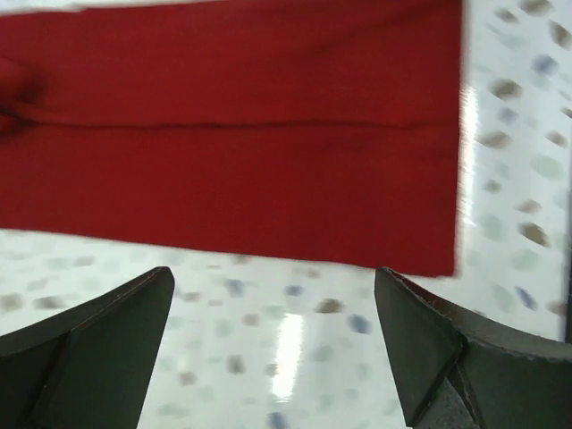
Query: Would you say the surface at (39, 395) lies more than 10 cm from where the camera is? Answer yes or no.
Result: No.
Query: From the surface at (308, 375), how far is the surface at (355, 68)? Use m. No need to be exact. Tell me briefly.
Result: The distance separating the surface at (308, 375) and the surface at (355, 68) is roughly 0.25 m.
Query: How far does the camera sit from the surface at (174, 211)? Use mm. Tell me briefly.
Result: The depth of the surface at (174, 211) is 304 mm.
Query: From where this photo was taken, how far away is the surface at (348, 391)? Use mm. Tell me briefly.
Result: The range from the camera to the surface at (348, 391) is 261 mm.
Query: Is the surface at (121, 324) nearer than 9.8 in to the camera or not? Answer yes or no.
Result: Yes.
